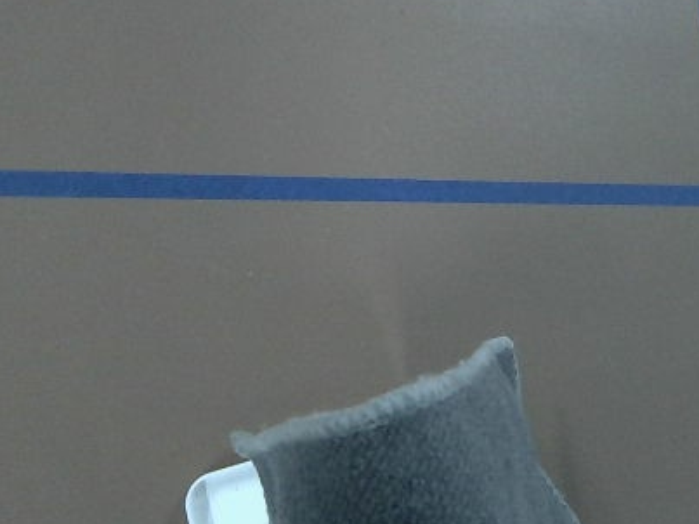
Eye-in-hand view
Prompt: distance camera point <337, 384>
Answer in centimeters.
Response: 31.9 cm

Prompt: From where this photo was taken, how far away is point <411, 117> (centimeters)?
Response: 35.0 cm

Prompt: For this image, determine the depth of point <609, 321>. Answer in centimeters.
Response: 34.9 cm

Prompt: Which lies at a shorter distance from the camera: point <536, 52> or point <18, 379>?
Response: Point <18, 379>

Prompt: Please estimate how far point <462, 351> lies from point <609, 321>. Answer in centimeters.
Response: 7.1 cm

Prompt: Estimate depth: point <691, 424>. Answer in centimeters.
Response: 34.7 cm

